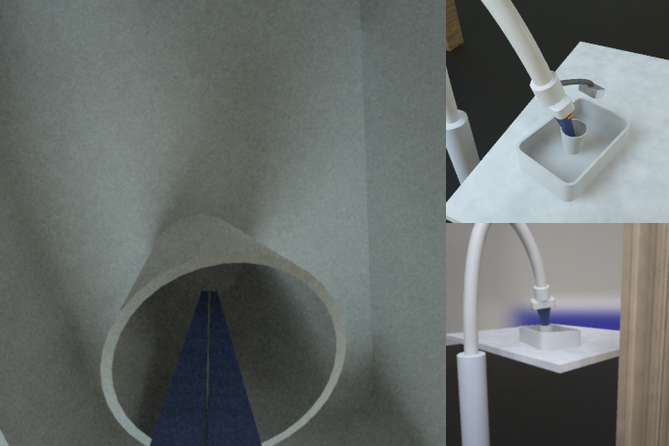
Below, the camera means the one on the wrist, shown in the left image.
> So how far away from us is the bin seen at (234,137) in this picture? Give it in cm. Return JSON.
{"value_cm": 15.0}
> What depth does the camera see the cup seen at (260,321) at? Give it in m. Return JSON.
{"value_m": 0.137}
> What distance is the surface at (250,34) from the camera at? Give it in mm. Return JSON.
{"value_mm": 138}
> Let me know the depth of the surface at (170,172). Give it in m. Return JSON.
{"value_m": 0.148}
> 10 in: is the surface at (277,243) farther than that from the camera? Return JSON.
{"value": false}
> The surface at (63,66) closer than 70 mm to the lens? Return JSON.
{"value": false}
